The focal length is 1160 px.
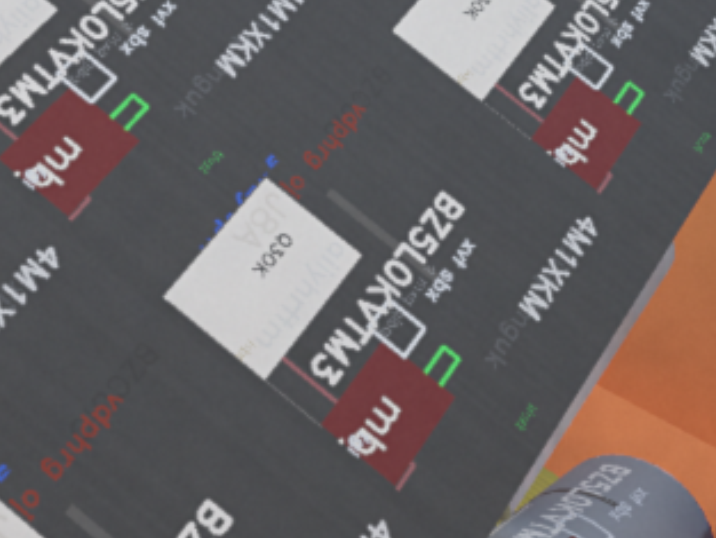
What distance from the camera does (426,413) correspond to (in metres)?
0.244

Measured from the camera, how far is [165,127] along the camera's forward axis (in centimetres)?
24.6

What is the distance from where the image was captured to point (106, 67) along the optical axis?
246 millimetres

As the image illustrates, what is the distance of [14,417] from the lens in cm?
21.9

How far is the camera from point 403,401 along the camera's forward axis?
0.799ft

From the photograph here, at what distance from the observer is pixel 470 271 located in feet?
0.844

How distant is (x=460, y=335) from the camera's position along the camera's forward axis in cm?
25.2
